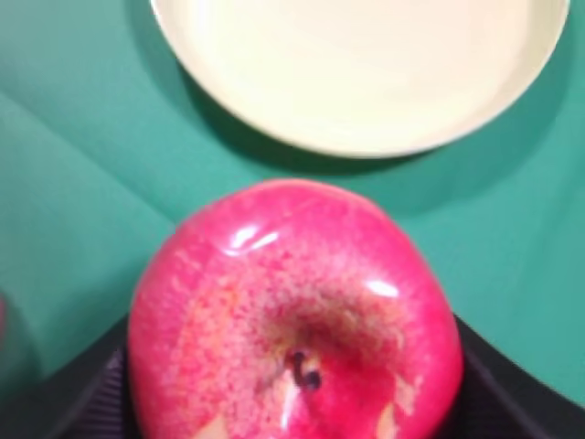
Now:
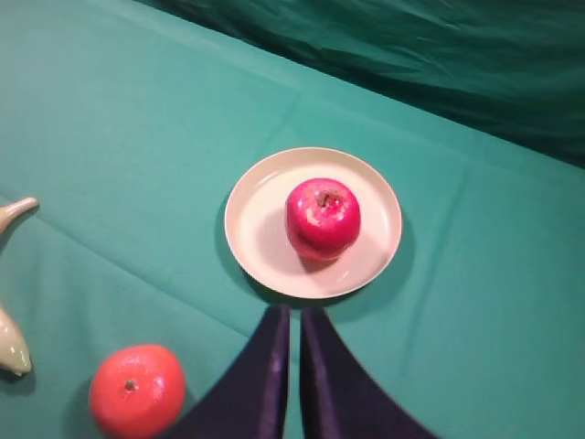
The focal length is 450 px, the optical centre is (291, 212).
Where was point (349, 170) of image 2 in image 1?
out of view
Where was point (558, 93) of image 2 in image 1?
out of view
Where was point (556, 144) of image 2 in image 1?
out of view
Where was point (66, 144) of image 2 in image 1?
out of view
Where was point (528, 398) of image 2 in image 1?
out of view
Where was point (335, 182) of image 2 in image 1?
out of view
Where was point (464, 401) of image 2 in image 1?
out of view
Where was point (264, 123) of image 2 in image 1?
out of view
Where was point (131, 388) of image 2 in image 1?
out of view
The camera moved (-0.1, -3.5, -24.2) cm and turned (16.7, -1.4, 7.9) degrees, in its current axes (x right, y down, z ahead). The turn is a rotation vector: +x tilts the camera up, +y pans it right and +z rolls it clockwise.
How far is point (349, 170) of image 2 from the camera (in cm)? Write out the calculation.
Match in image 1: out of view, so can't triangulate
Estimated depth ≈ 51.9 cm
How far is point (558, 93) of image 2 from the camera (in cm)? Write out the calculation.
Match in image 1: out of view, so can't triangulate
Estimated depth ≈ 51.3 cm
